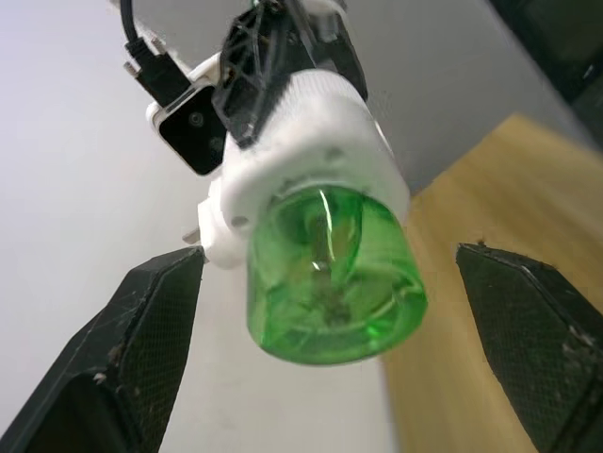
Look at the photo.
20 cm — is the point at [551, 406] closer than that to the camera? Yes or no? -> yes
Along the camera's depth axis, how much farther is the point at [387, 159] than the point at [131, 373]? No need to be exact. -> roughly 4 cm
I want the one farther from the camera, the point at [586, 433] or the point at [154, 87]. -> the point at [154, 87]
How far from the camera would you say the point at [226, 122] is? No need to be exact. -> roughly 12 cm
